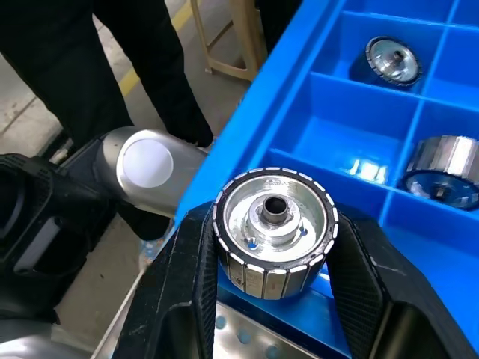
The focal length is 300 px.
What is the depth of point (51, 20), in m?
0.460
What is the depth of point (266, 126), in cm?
13.2
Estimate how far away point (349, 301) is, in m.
0.073
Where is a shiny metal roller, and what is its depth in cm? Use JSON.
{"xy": [388, 61], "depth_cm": 15.4}
